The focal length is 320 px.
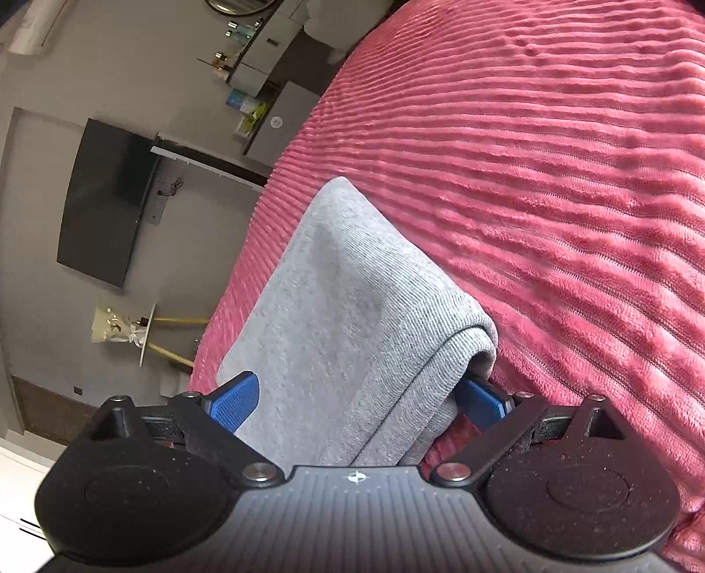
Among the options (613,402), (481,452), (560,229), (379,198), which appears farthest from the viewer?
(379,198)

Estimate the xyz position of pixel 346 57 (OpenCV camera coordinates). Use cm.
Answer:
(-6.4, -114.1, 124.8)

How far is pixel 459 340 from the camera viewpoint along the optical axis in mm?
120

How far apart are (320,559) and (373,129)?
0.397 meters

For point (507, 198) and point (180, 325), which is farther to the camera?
point (180, 325)

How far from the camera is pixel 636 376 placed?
0.089 metres

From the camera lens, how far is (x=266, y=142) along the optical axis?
1.412 meters

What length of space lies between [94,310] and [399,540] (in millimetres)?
2753

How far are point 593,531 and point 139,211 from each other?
2264 millimetres

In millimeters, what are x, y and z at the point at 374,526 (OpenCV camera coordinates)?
(2, 36, 45)

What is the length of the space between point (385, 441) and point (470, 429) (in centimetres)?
3.8

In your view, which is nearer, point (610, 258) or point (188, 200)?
point (610, 258)

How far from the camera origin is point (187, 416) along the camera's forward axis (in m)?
0.079

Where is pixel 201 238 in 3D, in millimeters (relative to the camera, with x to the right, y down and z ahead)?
(-1041, -429, 2002)

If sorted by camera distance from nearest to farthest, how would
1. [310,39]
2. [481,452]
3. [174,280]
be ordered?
[481,452] → [310,39] → [174,280]

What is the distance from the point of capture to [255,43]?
1129mm

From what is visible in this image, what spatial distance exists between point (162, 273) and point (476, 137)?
7.657 ft

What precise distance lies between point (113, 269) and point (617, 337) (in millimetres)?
2492

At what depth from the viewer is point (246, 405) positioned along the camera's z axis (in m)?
0.121

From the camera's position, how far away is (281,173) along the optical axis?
60.1cm

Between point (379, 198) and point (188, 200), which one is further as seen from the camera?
point (188, 200)

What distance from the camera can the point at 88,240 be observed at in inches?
65.16

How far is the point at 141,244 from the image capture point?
1.885 m
